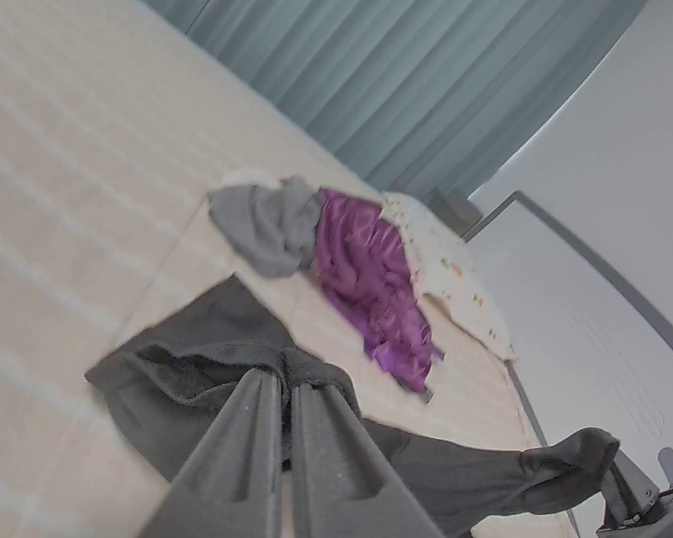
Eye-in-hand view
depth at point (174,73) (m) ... 0.68
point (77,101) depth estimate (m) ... 0.35
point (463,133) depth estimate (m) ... 1.58
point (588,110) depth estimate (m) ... 1.29
